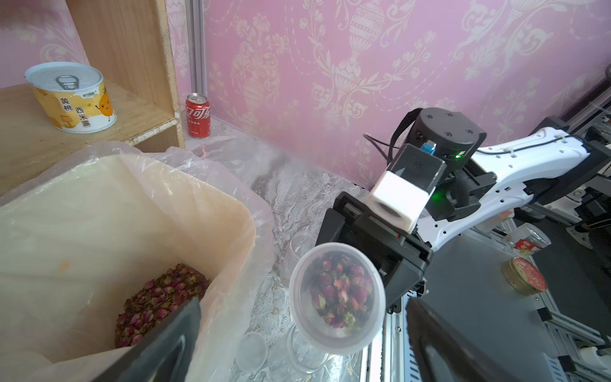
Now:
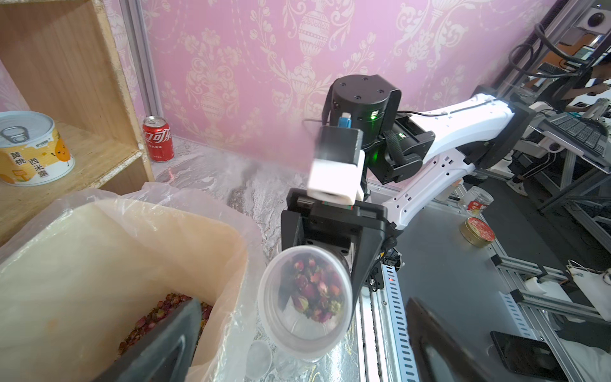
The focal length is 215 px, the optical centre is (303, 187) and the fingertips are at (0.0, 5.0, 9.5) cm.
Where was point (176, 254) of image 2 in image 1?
[187, 224]
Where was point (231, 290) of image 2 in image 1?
[230, 271]
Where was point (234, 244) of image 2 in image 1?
[243, 224]
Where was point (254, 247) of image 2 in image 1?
[263, 233]
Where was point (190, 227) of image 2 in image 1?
[204, 198]
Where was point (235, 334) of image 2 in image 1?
[224, 319]
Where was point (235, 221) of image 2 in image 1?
[249, 201]
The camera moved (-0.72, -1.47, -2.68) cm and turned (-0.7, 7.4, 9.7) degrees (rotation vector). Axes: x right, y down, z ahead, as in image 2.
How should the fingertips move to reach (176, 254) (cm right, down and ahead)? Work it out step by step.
Same point in image 1: (187, 224)
Lens distortion: small
Corrected for the turn = (187, 224) rotated by (0.7, -7.4, -9.7) degrees = (157, 247)
Shift in x = 157 - 176 = -19 px
Pixels from centre = 157 - 303 = -146 px
Depth = (focal length · move right - pixels from centre · move ahead) / shift = (215 · (-0.72) - (-146) · (-2.68)) / (-19) = (-154.8 - 391.28) / (-19) = -546.08 / (-19) = 28.7 cm
Right of the camera ≈ -17.0 cm
Down from the camera ≈ 8.4 cm
Offset = (right, down, depth) - fingertips = (-17.0, 8.4, 28.7) - (0.0, 5.0, 9.5) = (-17.0, 3.4, 19.2) cm
If I closed now, would that point be between the fingertips? no
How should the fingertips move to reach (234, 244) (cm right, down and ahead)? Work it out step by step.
Same point in image 1: (243, 224)
Lens distortion: small
Corrected for the turn = (243, 224) rotated by (0.7, -7.4, -9.7) degrees = (219, 235)
Shift in x = 219 - 234 = -15 px
Pixels from centre = 219 - 303 = -84 px
Depth = (focal length · move right - pixels from centre · move ahead) / shift = (215 · (-0.72) - (-84) · (-2.68)) / (-15) = (-154.8 - 225.12) / (-15) = -379.92 / (-15) = 25.3 cm
Right of the camera ≈ -8.1 cm
Down from the camera ≈ 6.2 cm
Offset = (right, down, depth) - fingertips = (-8.1, 6.2, 25.3) - (0.0, 5.0, 9.5) = (-8.1, 1.2, 15.8) cm
If I closed now, would that point be between the fingertips? no
